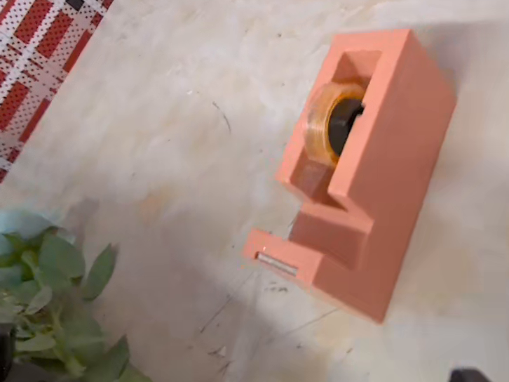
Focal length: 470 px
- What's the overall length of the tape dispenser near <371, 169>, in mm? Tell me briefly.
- Measured end to end, the tape dispenser near <371, 169> is approximately 115 millimeters.
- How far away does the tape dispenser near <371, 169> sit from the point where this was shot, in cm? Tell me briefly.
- The tape dispenser near <371, 169> is at a depth of 20.0 centimeters.
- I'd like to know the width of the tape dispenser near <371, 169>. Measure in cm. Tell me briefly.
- Width-wise, the tape dispenser near <371, 169> comes in at 7.0 centimeters.
